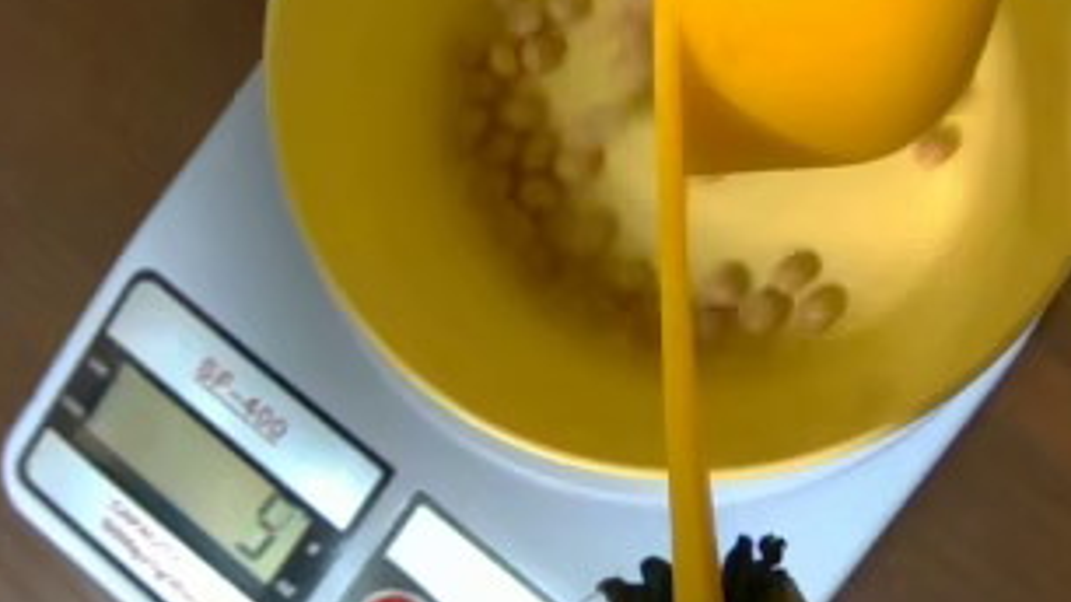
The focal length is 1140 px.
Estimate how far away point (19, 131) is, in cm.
25.8
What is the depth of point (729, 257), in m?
0.194
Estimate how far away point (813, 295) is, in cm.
19.1
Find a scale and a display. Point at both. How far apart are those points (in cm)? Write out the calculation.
Scale: at (358, 554), depth ≈ 22.1 cm
Display: at (141, 425), depth ≈ 23.0 cm
Difference across the image ≈ 5.2 cm
Depth difference = 23.0 − 22.1 = 0.9 cm
Distance = √(difference across the image² + depth difference²) = √(5.2² + 0.9²) = 5.3 cm
